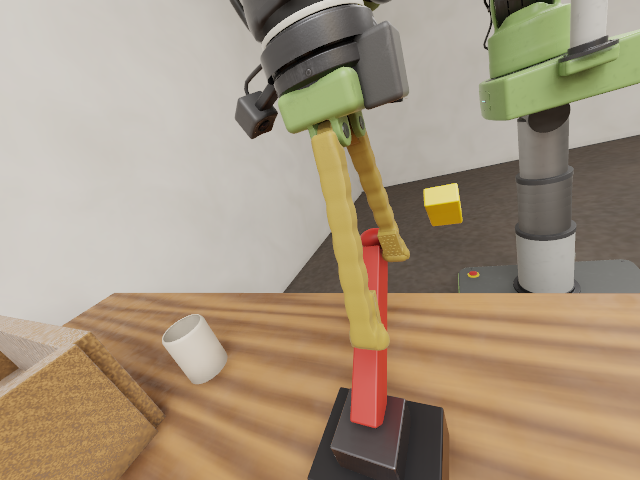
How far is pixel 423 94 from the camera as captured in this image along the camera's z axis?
307.0cm

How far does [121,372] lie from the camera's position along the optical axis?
14.07 inches

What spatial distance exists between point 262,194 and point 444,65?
256.9cm

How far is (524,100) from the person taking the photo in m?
0.633

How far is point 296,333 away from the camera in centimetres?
47.4

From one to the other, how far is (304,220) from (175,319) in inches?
72.46

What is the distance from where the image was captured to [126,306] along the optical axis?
0.869 m

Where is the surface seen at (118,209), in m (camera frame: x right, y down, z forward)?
(-0.897, -0.136, 1.152)

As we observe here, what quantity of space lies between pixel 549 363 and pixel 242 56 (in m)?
2.399

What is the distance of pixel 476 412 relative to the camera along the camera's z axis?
0.896ft

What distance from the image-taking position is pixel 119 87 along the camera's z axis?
120.5 cm

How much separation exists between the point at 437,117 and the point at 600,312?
3384 millimetres

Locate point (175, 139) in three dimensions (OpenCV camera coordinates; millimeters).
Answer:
(-792, -551, 1418)

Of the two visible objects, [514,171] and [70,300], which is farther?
[514,171]

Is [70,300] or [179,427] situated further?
[70,300]

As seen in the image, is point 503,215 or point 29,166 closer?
point 29,166

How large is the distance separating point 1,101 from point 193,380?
1.214 m

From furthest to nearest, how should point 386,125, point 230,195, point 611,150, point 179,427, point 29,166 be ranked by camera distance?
1. point 386,125
2. point 611,150
3. point 230,195
4. point 29,166
5. point 179,427

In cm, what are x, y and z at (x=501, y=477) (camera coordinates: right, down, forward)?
(15.7, 20.6, 22.4)

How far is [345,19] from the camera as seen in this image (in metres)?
0.125

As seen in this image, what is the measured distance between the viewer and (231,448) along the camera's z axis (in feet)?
1.063

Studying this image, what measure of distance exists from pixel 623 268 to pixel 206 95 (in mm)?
2201

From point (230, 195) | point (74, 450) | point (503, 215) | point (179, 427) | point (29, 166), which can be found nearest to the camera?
point (74, 450)
